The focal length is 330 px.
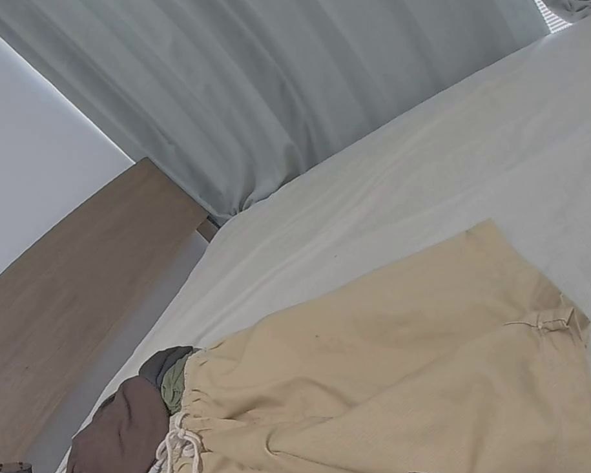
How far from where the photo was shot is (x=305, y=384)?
32.0 cm

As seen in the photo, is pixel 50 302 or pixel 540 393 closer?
pixel 540 393

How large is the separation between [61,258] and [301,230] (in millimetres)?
803

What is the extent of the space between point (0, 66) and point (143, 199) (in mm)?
961

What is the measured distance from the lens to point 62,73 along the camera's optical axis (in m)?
1.19

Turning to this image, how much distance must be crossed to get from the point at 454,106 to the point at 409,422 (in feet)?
2.72

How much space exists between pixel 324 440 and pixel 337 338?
0.15 m

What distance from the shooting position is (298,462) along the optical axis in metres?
0.22

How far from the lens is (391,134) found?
960 millimetres

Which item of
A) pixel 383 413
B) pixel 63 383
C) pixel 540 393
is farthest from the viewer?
pixel 63 383

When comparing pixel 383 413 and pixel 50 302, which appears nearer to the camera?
pixel 383 413

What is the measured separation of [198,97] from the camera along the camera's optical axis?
123.1 cm

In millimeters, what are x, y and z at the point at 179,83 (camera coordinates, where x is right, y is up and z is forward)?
(-422, 598, 1212)

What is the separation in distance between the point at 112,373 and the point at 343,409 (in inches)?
36.31

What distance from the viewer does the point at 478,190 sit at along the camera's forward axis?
45.1 cm

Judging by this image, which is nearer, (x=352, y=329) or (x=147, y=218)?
(x=352, y=329)

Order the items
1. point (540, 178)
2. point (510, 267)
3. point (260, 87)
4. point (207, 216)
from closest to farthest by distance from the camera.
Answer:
point (510, 267) → point (540, 178) → point (260, 87) → point (207, 216)

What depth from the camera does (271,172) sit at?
4.385ft

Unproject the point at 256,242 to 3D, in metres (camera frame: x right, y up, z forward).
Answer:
(-0.111, -0.016, 0.957)

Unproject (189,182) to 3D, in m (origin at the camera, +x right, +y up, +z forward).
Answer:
(-0.455, 0.245, 1.432)

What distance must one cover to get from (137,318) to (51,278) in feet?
1.06

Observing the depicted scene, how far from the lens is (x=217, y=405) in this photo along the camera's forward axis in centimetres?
37.6

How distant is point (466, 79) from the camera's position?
0.94 meters
